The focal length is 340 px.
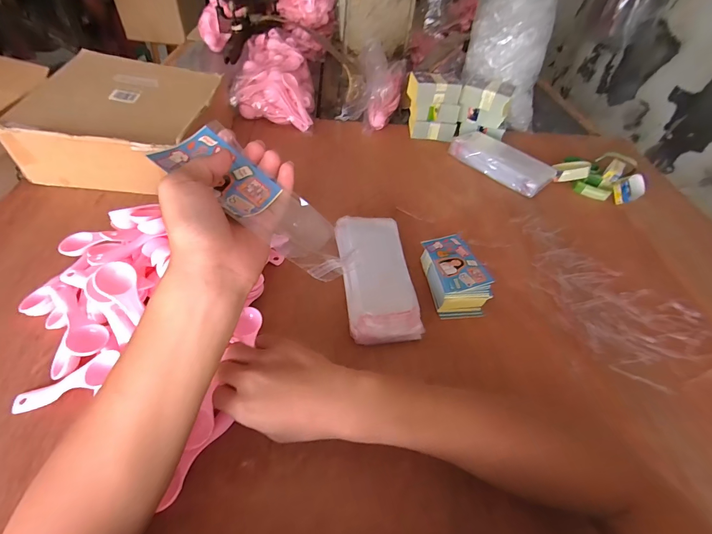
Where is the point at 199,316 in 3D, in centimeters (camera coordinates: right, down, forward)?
(-10.0, 3.1, 21.5)

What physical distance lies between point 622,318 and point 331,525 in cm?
44.9

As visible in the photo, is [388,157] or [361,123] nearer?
[388,157]

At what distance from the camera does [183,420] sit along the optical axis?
224 mm

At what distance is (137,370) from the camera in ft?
0.70

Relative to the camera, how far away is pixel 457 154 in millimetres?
701

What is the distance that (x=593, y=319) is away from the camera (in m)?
0.46

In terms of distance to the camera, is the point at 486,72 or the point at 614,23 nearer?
the point at 486,72

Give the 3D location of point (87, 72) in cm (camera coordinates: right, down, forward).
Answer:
(-46.6, -33.7, 58.2)

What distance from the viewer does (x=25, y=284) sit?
0.42 m

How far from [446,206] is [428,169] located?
0.10 meters

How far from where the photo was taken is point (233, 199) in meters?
0.27

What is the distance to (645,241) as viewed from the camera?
57.3 cm

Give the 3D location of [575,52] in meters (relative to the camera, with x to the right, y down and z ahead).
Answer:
(1.265, -1.234, 1.932)

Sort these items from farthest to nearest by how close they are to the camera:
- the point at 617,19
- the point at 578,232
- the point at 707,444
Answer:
1. the point at 617,19
2. the point at 578,232
3. the point at 707,444

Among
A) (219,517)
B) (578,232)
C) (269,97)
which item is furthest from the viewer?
(269,97)

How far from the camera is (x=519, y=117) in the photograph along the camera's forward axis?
0.80 m

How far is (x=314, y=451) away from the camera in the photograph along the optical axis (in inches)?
12.59

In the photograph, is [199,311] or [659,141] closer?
[199,311]

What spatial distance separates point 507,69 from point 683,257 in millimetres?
484

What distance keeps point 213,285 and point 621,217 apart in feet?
2.37

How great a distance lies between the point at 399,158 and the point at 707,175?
1.13m

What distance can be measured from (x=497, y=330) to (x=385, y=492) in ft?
0.78
